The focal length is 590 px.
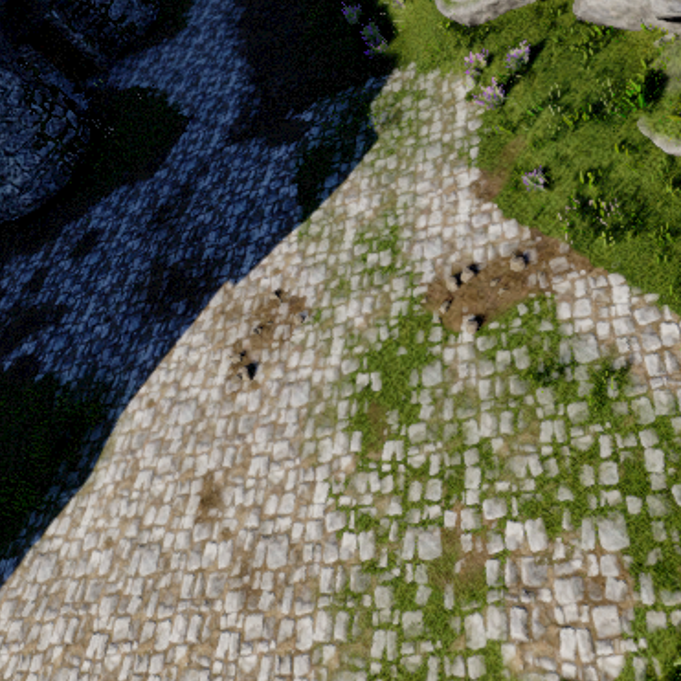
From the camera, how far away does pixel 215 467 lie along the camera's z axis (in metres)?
12.4

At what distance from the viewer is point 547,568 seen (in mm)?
8470

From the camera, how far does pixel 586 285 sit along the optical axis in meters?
9.78

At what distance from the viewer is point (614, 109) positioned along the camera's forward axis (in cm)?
1043

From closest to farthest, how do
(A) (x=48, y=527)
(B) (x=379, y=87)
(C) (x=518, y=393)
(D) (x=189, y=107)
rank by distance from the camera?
(C) (x=518, y=393)
(A) (x=48, y=527)
(B) (x=379, y=87)
(D) (x=189, y=107)

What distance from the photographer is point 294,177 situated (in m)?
15.2

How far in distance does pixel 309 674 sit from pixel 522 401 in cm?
512

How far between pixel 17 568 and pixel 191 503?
442cm

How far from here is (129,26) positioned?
2524 centimetres

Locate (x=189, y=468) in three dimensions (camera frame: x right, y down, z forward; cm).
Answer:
(-281, 239, 1271)

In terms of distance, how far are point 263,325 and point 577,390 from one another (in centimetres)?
698

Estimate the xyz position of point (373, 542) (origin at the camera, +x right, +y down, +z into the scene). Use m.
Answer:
(0.62, 3.14, 10.05)

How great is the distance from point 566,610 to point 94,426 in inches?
440

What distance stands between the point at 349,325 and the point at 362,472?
2.98 m

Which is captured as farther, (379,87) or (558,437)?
(379,87)

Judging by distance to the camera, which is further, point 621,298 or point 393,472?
point 393,472

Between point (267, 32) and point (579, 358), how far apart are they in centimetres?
1713

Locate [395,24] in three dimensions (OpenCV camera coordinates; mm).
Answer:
(1605, -9466, 16377)

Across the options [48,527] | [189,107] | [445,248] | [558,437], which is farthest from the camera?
[189,107]

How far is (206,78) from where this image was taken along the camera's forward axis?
68.1 feet

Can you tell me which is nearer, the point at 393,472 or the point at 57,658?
the point at 393,472

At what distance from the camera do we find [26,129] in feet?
68.5

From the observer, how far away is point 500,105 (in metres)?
12.4
